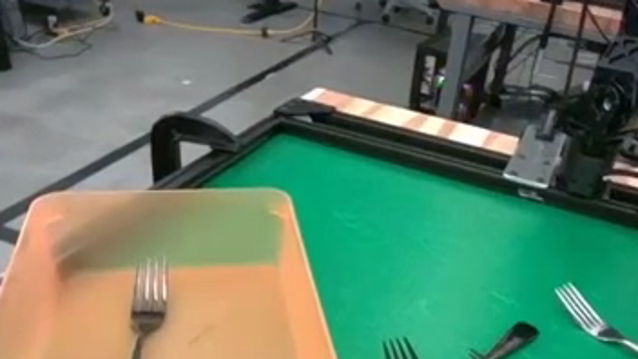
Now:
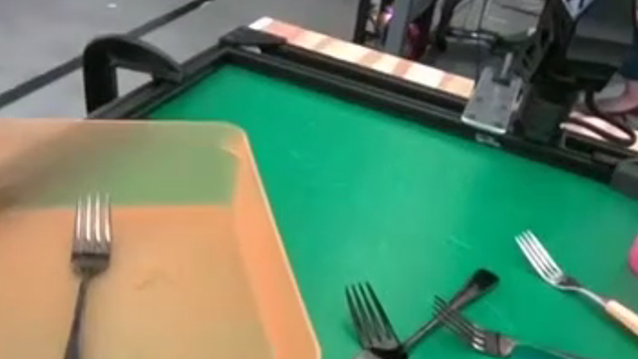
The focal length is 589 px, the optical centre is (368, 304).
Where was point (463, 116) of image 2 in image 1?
[505, 173]
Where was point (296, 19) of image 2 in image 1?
[348, 87]
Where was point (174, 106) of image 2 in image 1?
[230, 173]
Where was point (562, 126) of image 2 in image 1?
[606, 178]
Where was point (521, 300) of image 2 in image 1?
[561, 352]
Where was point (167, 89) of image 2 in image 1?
[225, 159]
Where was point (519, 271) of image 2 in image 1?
[560, 323]
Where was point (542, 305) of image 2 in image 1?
[583, 357]
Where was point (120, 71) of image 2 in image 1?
[183, 144]
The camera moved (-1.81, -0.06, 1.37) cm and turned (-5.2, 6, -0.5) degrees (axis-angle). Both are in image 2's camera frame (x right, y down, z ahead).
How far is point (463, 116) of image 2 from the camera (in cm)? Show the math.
Same point in image 1: (505, 173)
Lens distortion: small
With the camera's turn undone = (505, 173) rotated by (5.2, -6, 0.5) degrees = (445, 120)
Shift in x = 445 - 463 = -18 px
Pixels from centre = 445 - 368 = 77 px
Depth = (focal length · move right - pixels from centre · move ahead) / shift = (589 · (-1.81) - 77 · 1.37) / (-18) = (-1066.09 - 105.49) / (-18) = -1171.58 / (-18) = 65.1 cm
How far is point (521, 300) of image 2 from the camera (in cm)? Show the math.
Same point in image 1: (561, 352)
Lens distortion: small
With the camera's turn undone = (561, 352) rotated by (5.2, -6, 0.5) degrees = (494, 299)
Shift in x = 494 - 521 = -27 px
Pixels from centre = 494 - 368 = 126 px
Depth = (focal length · move right - pixels from centre · move ahead) / shift = (589 · (-1.81) - 126 · 1.37) / (-27) = (-1066.09 - 172.62) / (-27) = -1238.71 / (-27) = 45.9 cm
